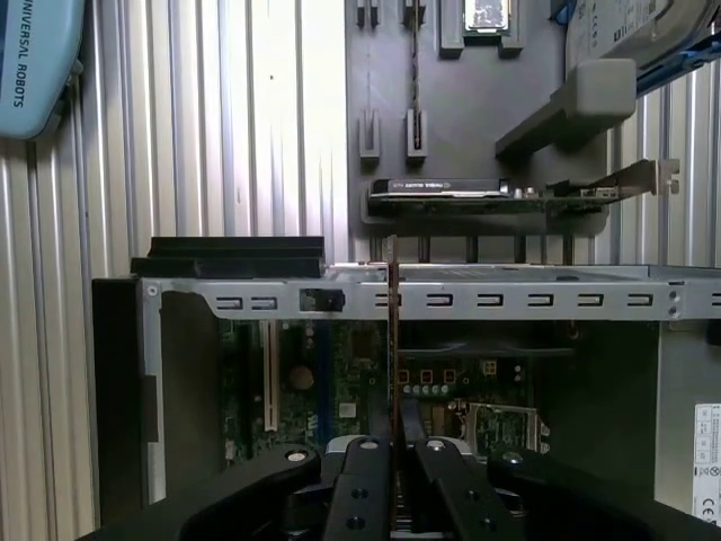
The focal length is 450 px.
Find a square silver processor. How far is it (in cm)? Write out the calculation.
Location: (487, 16)
Edge pixels: (464, 16), (509, 16)
Apparent size = 509 - 464 = 45 px
True size ~ 3.4 cm
Distance from the camera = focal length * true size / apparent size = 450 * 3.4 / 45 = 34.0 cm
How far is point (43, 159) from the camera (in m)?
0.355
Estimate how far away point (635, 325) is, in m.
0.227
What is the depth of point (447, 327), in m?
0.211
